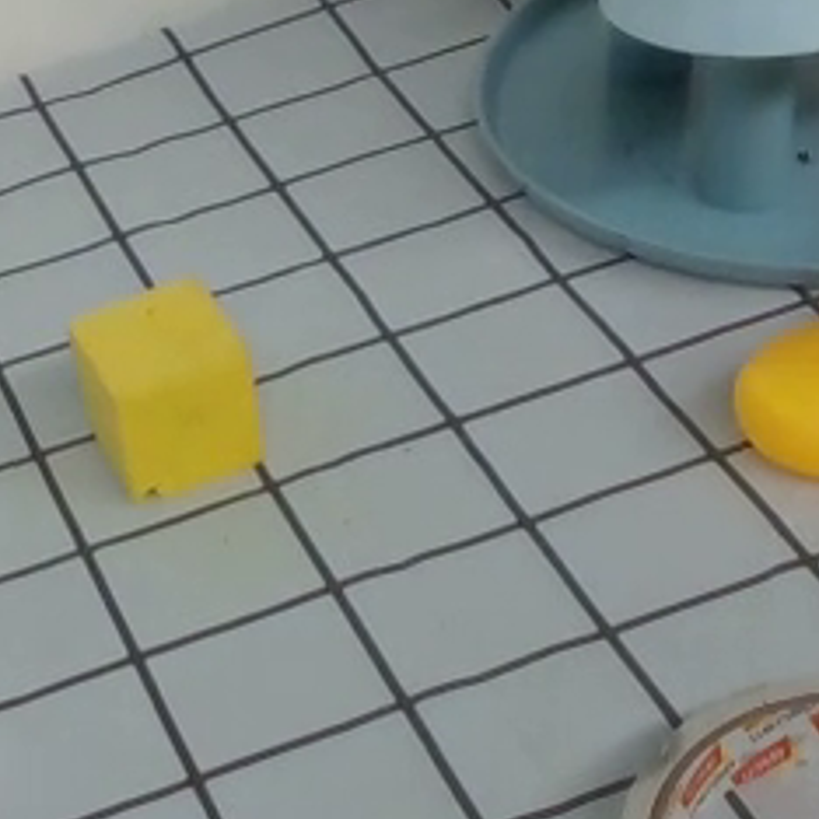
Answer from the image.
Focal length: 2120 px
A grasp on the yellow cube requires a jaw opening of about 4.1 centimeters.
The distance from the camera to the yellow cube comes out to 49.3 centimeters.
